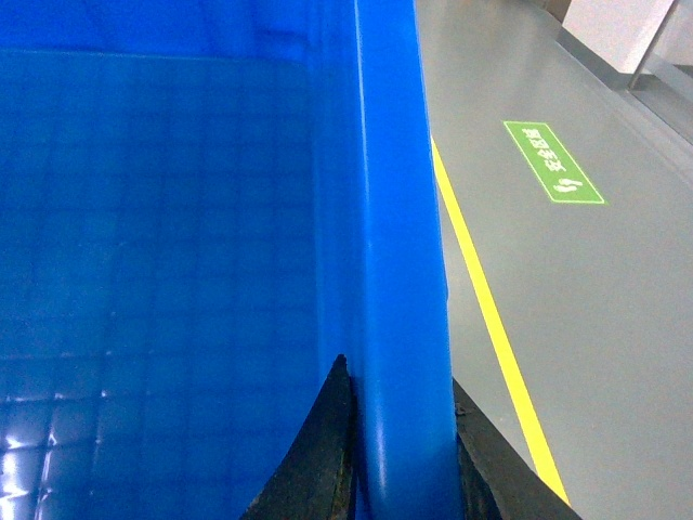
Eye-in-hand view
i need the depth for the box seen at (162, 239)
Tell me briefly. It's 24.3 centimetres away.
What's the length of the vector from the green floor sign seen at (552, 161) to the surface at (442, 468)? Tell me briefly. About 225.4 centimetres.
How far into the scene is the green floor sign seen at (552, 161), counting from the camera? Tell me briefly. 205.5 centimetres.
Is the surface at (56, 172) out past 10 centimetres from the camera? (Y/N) Y
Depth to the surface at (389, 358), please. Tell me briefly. Roughly 7.4 centimetres from the viewpoint.
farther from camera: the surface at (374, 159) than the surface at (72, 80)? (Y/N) N
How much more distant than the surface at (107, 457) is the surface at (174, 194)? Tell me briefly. About 4.7 centimetres.
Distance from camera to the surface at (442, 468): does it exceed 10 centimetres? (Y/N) N
